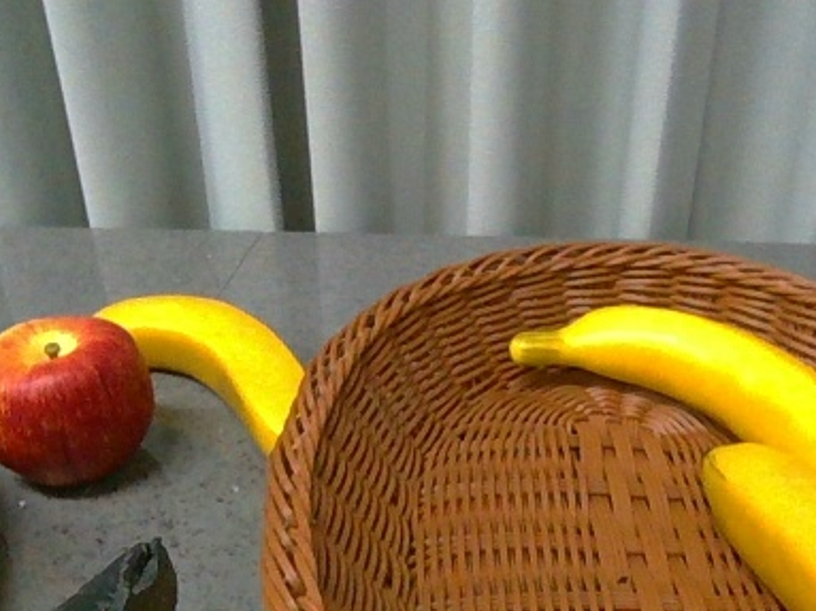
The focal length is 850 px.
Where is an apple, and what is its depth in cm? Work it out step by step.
Position in the image: (64, 401)
Opposite edges: (51, 319), (74, 483)
Apparent span = √((74 − 51)² + (483 − 319)²) = 166 px
Actual span ≈ 7.1 cm
Distance from the camera = focal length × actual span / apparent span = 850 × 7.1 / 166 = 36.4 cm
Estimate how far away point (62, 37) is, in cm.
57.7
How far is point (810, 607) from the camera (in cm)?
26.0
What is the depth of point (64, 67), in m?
0.587
